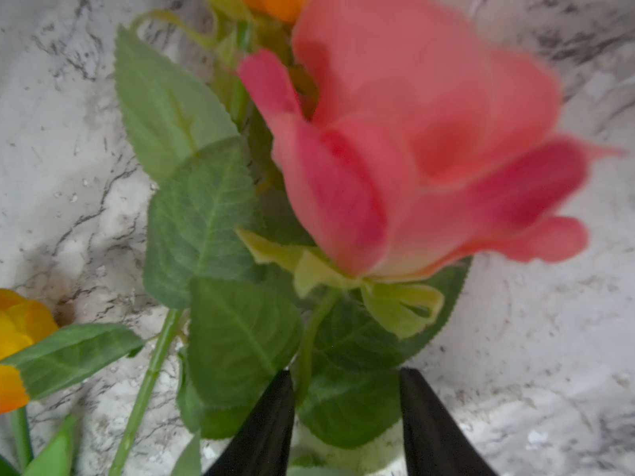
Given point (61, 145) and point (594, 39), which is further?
point (61, 145)

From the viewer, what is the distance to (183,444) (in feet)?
0.43

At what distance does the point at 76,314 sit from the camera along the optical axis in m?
0.13

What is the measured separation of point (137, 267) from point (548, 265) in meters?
0.16

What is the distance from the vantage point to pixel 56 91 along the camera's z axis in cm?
11.8

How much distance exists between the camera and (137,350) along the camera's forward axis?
103mm

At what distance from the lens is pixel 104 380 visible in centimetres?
13.6

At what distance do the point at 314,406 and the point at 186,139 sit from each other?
97 mm

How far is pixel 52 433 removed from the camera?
15.1 centimetres

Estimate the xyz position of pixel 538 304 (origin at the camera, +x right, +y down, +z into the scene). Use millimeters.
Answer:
(75, 21, 84)

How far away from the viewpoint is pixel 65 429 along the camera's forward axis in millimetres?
130

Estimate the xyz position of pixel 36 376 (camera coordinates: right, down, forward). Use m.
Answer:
(-0.088, 0.041, 0.093)

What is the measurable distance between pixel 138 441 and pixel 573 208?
0.20 meters

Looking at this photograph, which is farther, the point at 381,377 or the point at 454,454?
the point at 381,377

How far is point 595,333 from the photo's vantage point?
0.08 metres

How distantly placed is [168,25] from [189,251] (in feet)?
0.26
